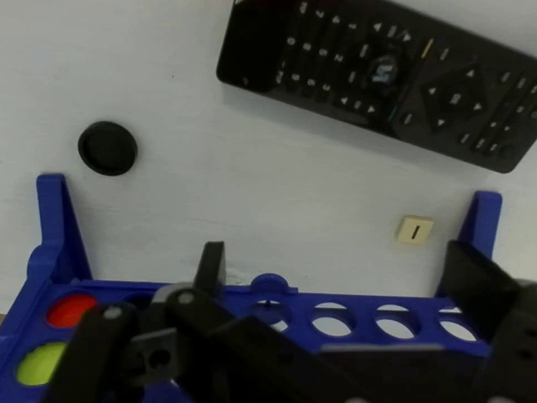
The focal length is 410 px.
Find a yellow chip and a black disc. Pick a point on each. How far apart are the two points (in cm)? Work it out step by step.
Yellow chip: pixel (40, 363), depth ≈ 19.2 cm
Black disc: pixel (108, 149), depth ≈ 23.5 cm
Gap across the image ≈ 10.7 cm
Depth gap = 23.5 − 19.2 = 4.3 cm
Total distance = √(gap across the image² + depth gap²) = √(10.7² + 4.3²) = 11.5 cm
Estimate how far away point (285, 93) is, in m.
0.196
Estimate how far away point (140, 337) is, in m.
0.109
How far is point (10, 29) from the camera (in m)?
0.203
